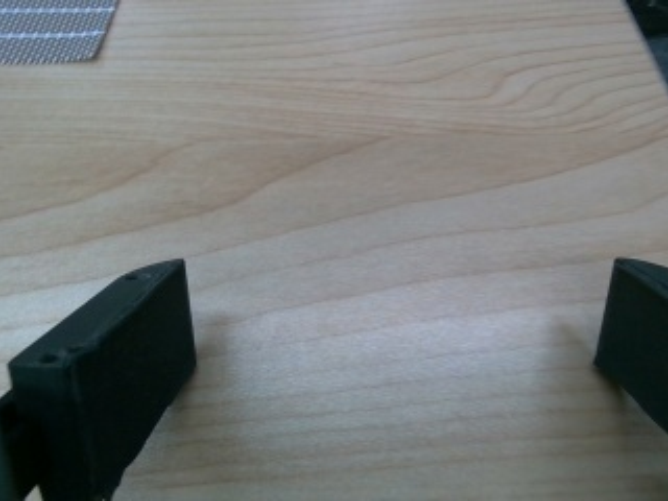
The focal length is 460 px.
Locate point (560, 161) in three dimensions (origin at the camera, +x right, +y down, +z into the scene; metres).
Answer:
(0.064, -0.025, 0.124)

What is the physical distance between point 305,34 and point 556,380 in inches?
5.02

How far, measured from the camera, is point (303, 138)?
0.426ft

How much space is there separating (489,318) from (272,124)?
8.1 centimetres

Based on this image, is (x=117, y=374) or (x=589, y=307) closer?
(x=117, y=374)

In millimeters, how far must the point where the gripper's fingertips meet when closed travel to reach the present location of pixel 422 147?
40

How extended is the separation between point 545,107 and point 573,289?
0.059 metres

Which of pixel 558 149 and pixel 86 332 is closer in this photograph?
pixel 86 332

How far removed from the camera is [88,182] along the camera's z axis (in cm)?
12.5

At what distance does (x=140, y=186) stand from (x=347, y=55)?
7.5cm

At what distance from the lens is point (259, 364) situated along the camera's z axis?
0.101 meters

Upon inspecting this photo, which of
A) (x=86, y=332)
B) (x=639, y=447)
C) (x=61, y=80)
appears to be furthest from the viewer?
(x=61, y=80)

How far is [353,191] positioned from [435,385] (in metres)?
0.054

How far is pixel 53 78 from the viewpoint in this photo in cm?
14.4

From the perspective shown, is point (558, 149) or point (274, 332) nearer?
point (274, 332)

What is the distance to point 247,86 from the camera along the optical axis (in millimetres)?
140

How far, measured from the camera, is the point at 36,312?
10.8cm

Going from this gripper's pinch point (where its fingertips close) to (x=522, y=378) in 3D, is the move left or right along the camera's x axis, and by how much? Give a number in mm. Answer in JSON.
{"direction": "right", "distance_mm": 26}

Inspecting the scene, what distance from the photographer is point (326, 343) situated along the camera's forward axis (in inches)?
4.03

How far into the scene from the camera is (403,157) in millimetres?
126

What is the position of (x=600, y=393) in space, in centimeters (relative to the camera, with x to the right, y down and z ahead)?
(5.8, 3.1, 9.5)

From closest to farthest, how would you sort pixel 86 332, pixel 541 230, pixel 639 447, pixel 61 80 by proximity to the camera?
1. pixel 86 332
2. pixel 639 447
3. pixel 541 230
4. pixel 61 80

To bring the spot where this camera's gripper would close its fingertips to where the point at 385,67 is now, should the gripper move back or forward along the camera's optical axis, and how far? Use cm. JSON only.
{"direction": "forward", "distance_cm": 3.0}

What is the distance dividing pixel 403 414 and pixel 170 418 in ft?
0.160

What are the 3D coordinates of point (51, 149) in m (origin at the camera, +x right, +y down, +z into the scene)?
(-0.079, -0.028, 0.130)

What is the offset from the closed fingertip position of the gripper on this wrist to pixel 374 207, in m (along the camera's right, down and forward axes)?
(-0.004, -0.018, 0.007)

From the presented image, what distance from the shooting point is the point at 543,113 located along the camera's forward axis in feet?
0.433
